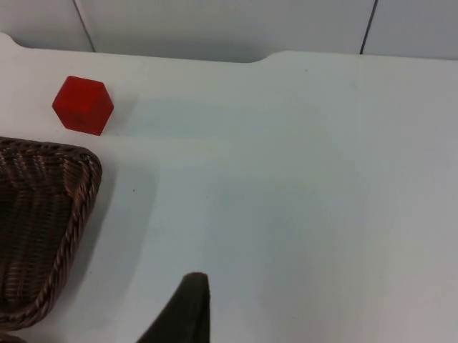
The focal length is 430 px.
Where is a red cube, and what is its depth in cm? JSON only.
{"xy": [83, 106], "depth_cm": 52.7}
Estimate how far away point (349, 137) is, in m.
0.547
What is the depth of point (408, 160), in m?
0.527
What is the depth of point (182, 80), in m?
0.605
